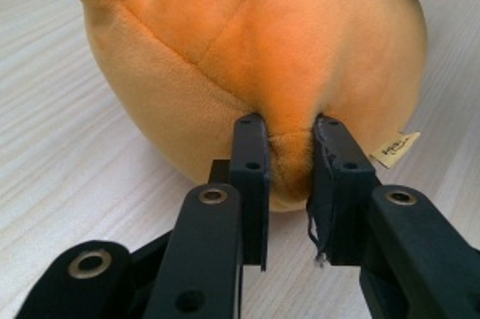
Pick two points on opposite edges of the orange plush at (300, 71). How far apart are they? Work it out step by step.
True size ≈ 11.8 cm
Opposite edges: (102, 71), (422, 71)
Apparent size = 422 − 102 = 320 px
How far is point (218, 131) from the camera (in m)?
0.10
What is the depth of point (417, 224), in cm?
6.1
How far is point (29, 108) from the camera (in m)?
0.19
